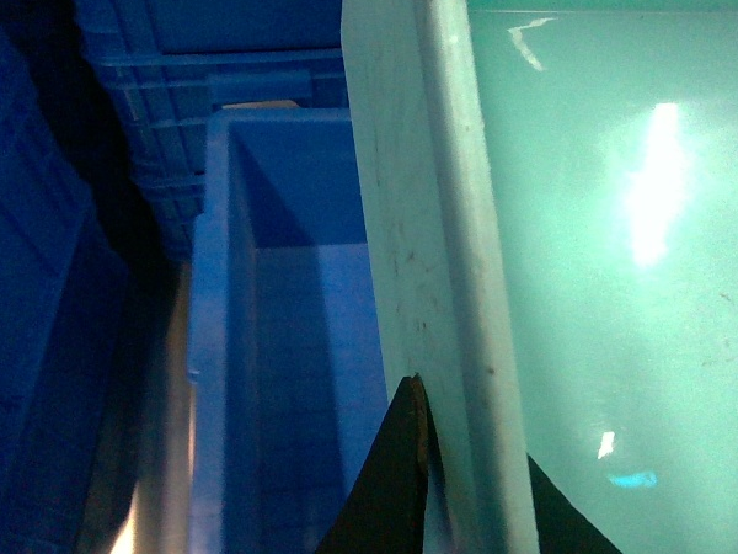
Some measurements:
How distant is pixel x=96, y=198 from pixel x=222, y=270? Give it in m. No need to be exact.
0.36

What's the distance to pixel x=399, y=493 from the camera position? Give it in m. No need to be exact.
0.07

how far away is pixel x=437, y=122 from pixel x=253, y=166
Give it in m. No need to be exact.
0.40

Distance from camera: which is greater, pixel x=361, y=536 or pixel x=536, y=150?
pixel x=536, y=150

In this picture, how far from the camera is pixel x=96, y=198? Give it in m. No need to be exact.
0.60

